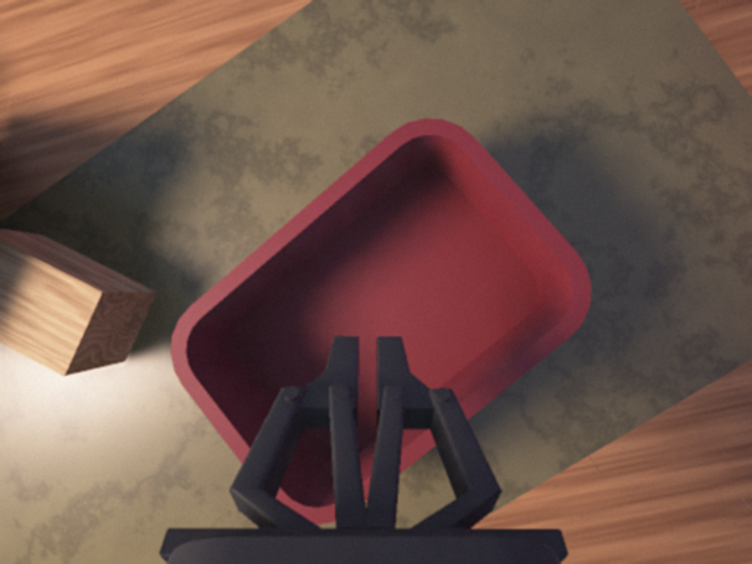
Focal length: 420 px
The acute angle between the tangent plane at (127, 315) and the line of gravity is 0°.
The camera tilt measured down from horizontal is 84°.
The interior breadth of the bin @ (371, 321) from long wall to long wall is 0.100 metres.
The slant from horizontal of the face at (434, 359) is 0°.
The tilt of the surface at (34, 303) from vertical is 90°.
